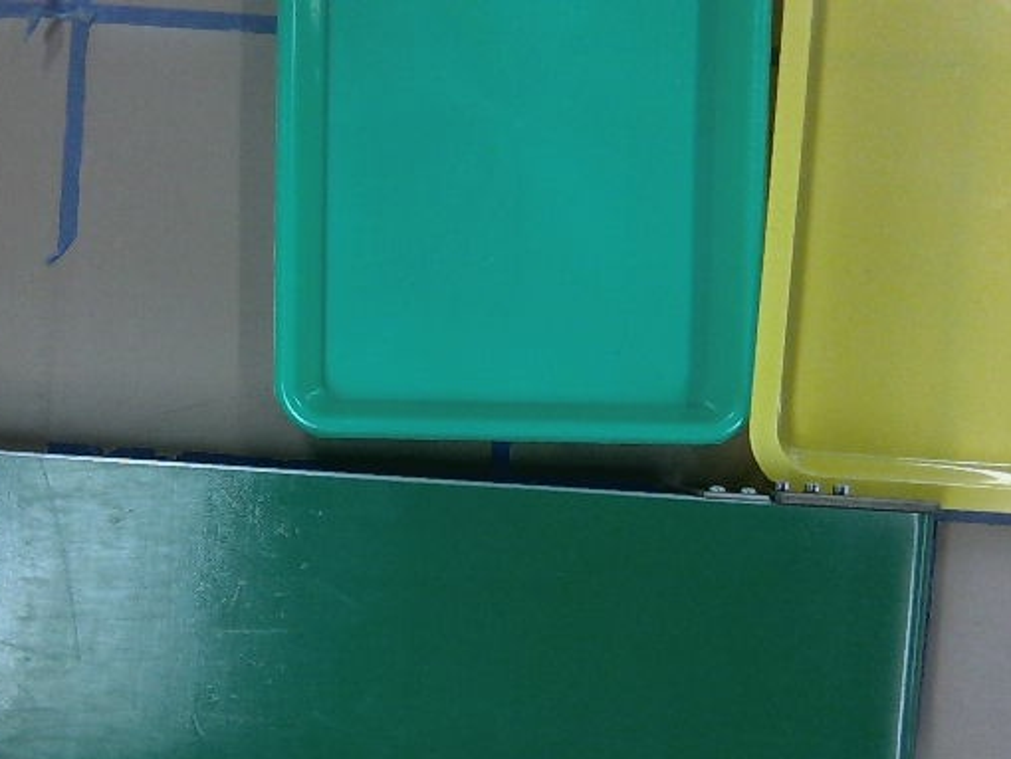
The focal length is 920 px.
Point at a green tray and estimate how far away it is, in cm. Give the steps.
Location: (522, 179)
Opposite edges: (279, 214), (762, 222)
Apparent size = sqrt((762 - 279)^2 + (222 - 214)^2) = 483 px
Actual size ≈ 24.9 cm
Depth = focal length * actual size / apparent size = 920 * 24.9 / 483 = 47.4 cm
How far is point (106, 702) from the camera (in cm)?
45.1
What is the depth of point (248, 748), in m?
0.45
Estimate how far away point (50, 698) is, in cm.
45.1
